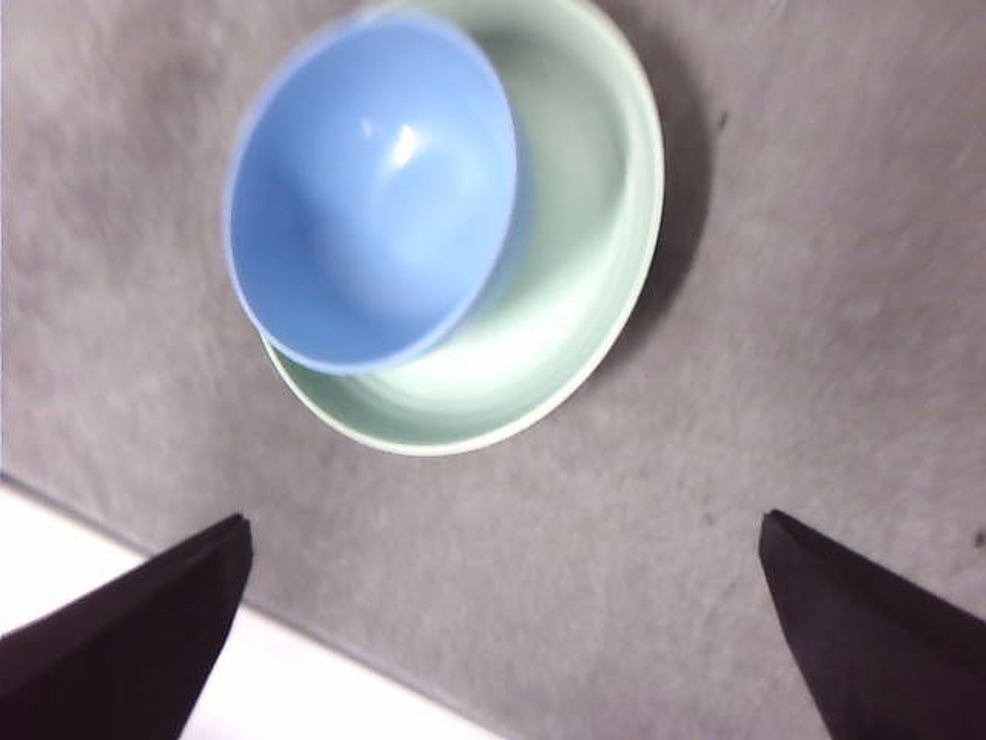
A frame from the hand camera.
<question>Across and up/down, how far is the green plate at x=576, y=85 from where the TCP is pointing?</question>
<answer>right 1.2 in, then up 3.0 in</answer>
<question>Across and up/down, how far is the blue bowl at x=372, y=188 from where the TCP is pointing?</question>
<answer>left 2.5 in, then up 1.3 in</answer>
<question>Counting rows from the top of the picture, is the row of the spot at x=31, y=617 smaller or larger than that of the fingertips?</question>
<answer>larger</answer>
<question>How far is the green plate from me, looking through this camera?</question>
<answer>11.4 in</answer>
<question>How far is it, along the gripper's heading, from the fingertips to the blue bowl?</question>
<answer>9.1 in</answer>
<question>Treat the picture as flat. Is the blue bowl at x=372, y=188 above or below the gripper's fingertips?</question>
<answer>above</answer>
